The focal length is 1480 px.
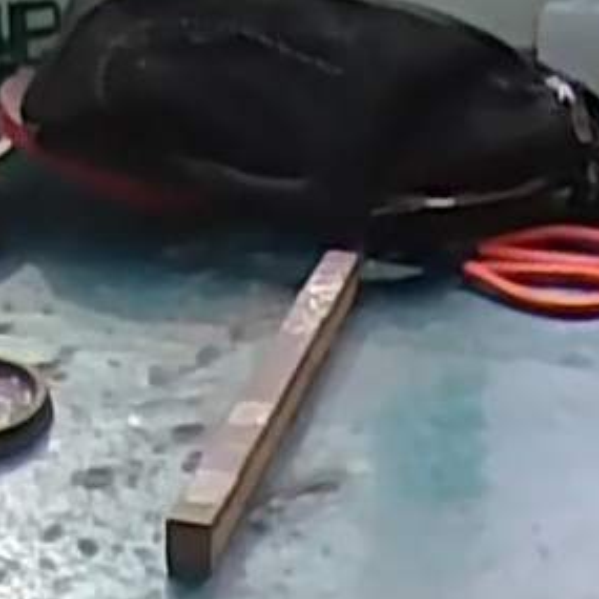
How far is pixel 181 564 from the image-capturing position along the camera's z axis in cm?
46.6

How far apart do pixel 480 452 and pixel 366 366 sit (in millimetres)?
70

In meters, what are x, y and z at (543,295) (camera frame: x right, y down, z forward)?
(0.104, -0.002, 0.626)

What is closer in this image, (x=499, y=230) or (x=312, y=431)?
(x=312, y=431)

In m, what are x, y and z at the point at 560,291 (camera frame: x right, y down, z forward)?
(0.112, -0.004, 0.631)

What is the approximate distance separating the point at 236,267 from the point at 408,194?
0.087m

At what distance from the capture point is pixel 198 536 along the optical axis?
1.519 feet

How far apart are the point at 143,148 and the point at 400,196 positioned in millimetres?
118

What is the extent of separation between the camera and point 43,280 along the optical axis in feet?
2.096

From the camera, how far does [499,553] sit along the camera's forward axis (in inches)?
18.53

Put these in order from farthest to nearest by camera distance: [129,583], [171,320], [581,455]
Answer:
1. [171,320]
2. [581,455]
3. [129,583]

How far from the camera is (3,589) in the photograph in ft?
1.508

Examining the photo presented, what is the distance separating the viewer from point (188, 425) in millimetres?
543

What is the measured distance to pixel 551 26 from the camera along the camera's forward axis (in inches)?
29.87

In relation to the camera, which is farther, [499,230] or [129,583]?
[499,230]

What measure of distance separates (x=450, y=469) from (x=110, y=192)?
231 mm

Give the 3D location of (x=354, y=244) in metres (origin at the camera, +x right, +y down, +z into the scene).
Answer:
(0.024, -0.024, 0.638)

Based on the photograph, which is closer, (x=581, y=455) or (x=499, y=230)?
(x=581, y=455)

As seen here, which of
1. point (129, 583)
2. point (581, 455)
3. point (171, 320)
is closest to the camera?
point (129, 583)

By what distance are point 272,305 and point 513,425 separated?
0.128 m

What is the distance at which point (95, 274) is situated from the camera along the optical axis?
2.146 ft

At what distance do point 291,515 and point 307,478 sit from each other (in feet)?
0.071

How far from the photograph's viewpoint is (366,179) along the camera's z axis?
0.670 metres
